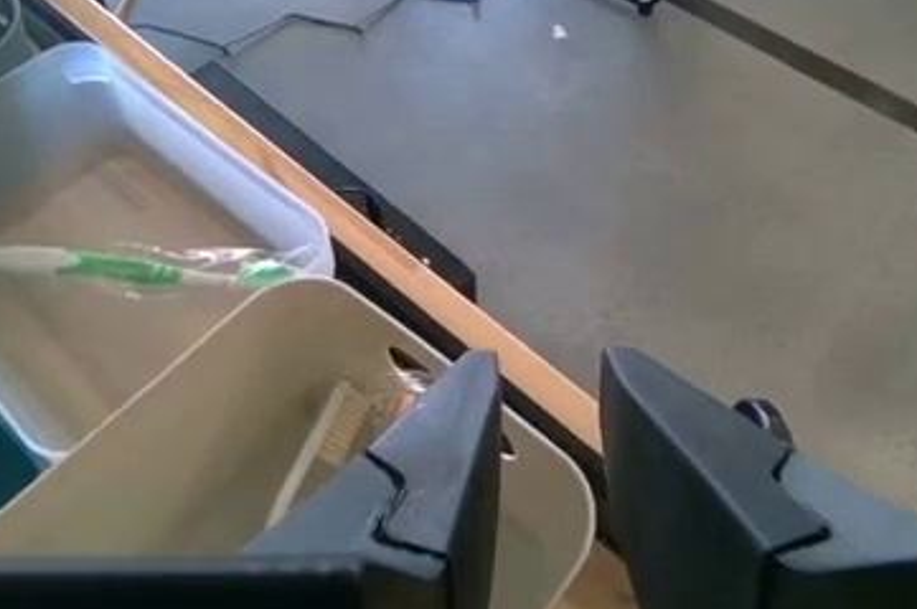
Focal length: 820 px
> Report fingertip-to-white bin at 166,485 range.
About 229 millimetres.
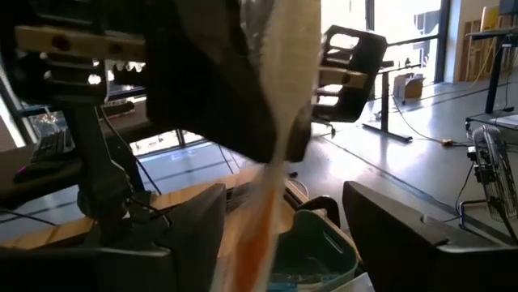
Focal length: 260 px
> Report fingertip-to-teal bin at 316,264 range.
About 345 millimetres.
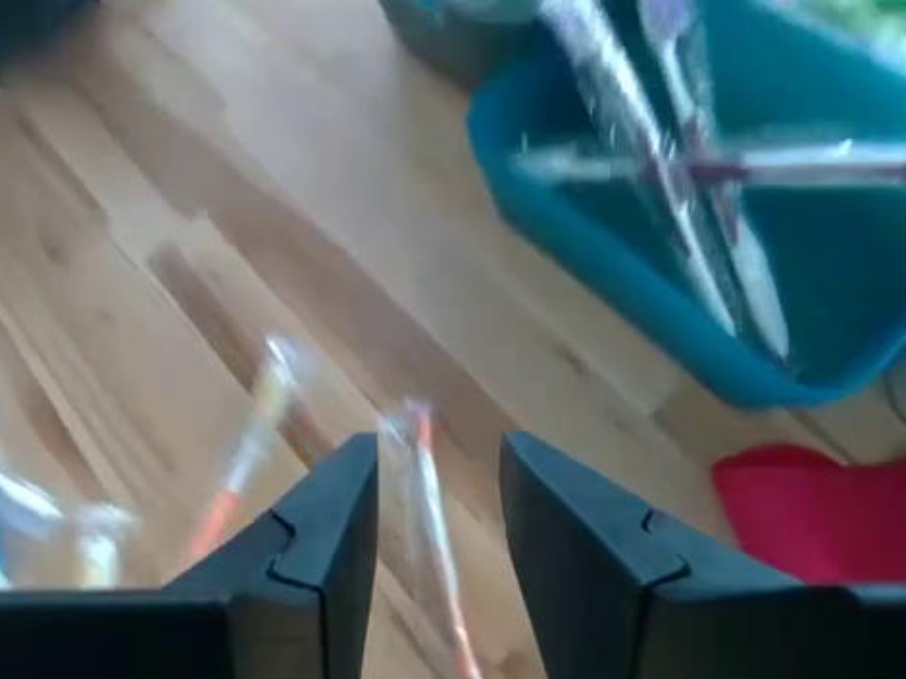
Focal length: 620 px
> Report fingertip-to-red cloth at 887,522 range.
About 220 millimetres.
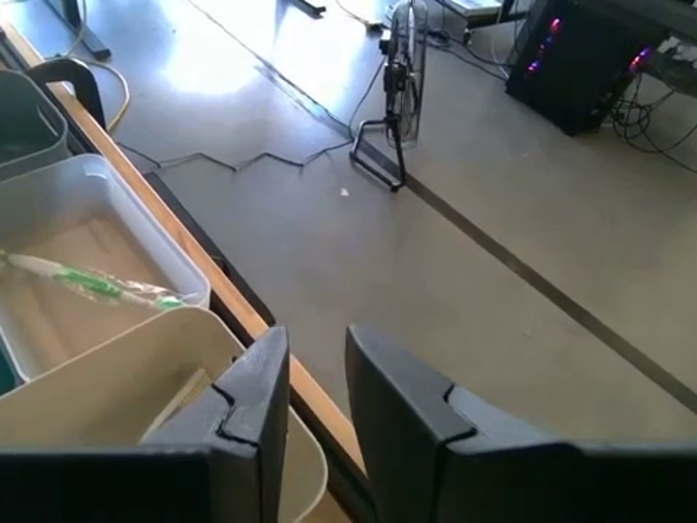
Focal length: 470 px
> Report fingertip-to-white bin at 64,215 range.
About 370 millimetres.
